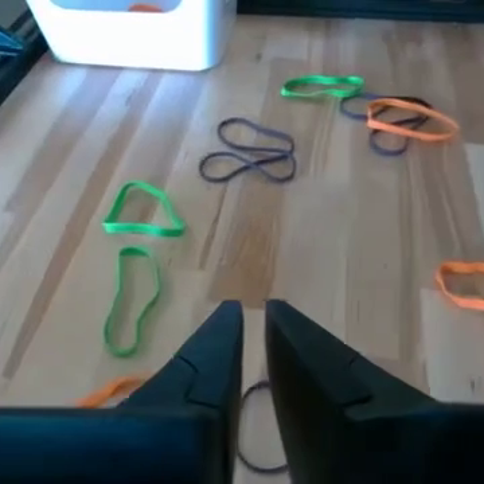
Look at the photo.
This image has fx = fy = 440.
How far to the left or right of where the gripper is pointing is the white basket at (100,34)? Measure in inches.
4.8 in to the left

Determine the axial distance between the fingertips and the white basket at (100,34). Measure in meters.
0.351 m

